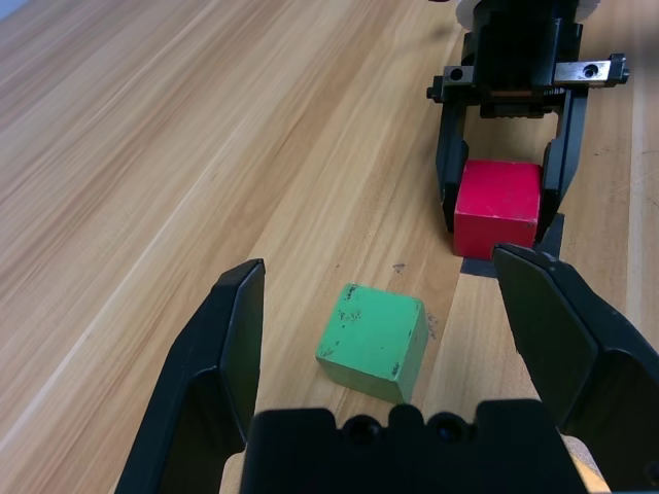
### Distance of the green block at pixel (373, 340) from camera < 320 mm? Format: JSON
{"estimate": true}

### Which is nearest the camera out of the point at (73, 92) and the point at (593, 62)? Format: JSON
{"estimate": "point at (593, 62)"}

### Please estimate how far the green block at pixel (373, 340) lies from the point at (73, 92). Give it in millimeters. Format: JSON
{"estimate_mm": 510}

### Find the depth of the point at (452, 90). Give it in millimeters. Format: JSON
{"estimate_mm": 219}

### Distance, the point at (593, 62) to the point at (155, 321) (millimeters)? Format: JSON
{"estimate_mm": 291}

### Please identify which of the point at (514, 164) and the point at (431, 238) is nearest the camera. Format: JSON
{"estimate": "point at (514, 164)"}

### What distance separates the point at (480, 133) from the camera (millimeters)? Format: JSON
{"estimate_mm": 296}

